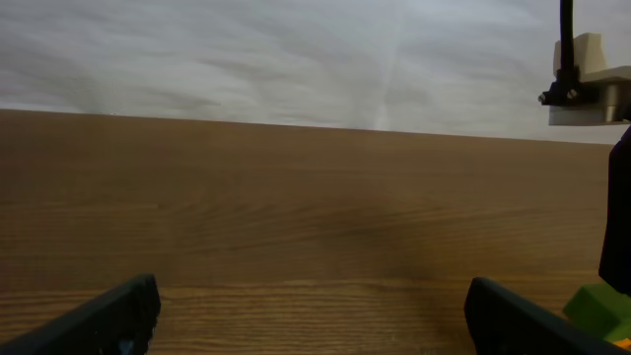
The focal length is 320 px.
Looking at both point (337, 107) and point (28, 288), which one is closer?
point (28, 288)

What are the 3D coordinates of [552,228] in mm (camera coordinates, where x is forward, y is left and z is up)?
(439, -337, -69)

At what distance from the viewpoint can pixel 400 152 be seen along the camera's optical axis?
23.06 inches

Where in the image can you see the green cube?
(599, 308)

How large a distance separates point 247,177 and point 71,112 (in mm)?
369

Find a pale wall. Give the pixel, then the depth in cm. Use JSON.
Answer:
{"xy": [295, 59], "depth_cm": 56.8}

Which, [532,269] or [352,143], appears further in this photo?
[352,143]

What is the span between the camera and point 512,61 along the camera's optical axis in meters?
0.616

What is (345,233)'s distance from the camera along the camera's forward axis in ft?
1.243

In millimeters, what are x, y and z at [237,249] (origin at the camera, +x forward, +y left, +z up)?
(335, 76, -75)

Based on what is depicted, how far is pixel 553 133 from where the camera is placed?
723 mm

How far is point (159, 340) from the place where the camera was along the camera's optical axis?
245 millimetres

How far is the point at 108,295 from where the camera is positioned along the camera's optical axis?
8.1 cm

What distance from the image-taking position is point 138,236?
33.4 centimetres

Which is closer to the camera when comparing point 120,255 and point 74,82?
point 120,255

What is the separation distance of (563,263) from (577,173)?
0.326 meters

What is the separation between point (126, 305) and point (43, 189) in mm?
399

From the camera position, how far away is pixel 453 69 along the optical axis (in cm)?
61.3

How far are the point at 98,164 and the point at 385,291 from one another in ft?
1.340
